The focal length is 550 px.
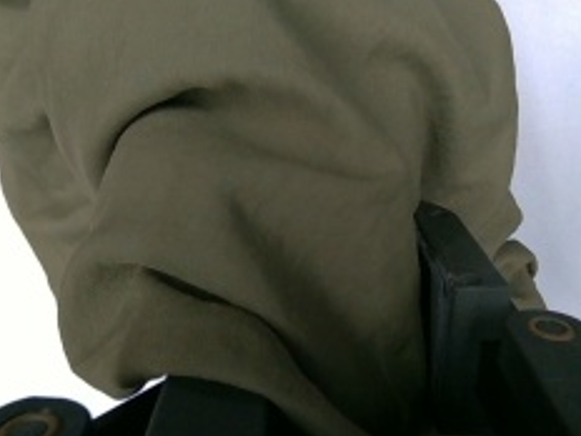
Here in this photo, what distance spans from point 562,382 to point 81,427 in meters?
0.055

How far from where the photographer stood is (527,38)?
29.0 centimetres

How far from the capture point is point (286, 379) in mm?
69

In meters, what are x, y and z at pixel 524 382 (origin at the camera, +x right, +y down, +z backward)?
(0.029, 0.020, -0.066)

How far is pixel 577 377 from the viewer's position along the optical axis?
2.43 inches

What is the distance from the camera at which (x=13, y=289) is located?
36.6cm

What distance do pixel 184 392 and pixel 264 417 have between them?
0.011 m

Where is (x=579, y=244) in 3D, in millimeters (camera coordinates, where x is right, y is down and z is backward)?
(165, 15, -300)

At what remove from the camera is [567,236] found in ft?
0.985

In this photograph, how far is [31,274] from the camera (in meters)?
0.362

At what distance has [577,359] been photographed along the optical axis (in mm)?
65

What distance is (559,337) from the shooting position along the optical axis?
7.0 cm

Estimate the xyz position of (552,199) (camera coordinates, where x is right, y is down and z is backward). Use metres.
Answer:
(0.148, -0.011, -0.299)

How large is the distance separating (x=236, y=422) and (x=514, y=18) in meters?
0.292

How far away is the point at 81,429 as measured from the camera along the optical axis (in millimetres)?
60
